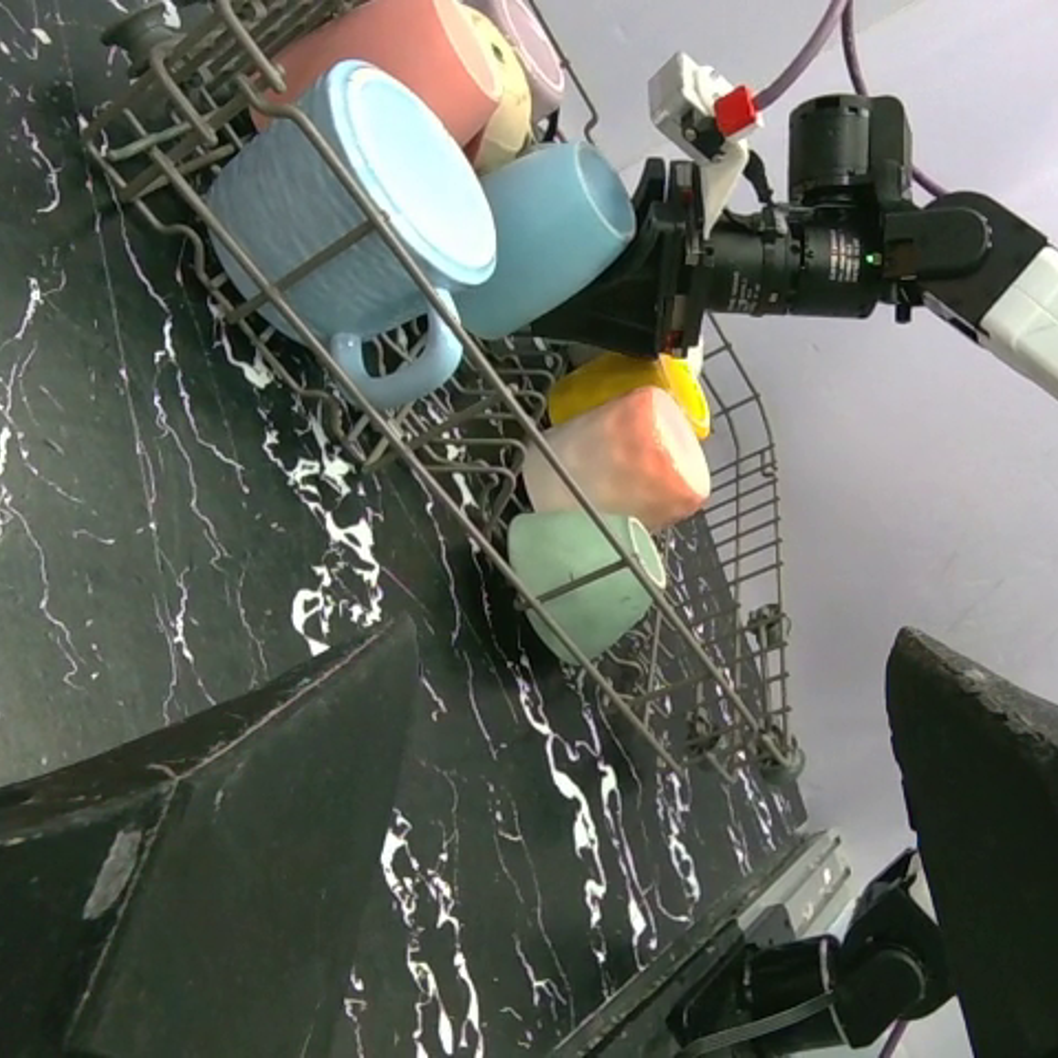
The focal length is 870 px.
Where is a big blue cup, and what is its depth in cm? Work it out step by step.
Position in the image: (565, 214)
Endpoints: (493, 173), (570, 297)
Span in pixels = √((570 − 493)² + (297 − 173)²) = 146 px
Physical span ≈ 7.6 cm
Depth = focal length × physical span / span in pixels = 870 × 7.6 / 146 = 45.3 cm
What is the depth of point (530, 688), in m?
0.467
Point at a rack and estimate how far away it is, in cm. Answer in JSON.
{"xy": [197, 78], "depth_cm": 32.9}
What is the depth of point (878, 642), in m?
0.808
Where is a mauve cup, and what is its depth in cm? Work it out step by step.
Position in the image: (422, 42)
Endpoints: (304, 37), (500, 81)
Span in pixels = √((500 − 304)² + (81 − 37)²) = 201 px
Physical span ≈ 9.2 cm
Depth = focal length × physical span / span in pixels = 870 × 9.2 / 201 = 39.8 cm
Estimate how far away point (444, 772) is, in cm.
38.3
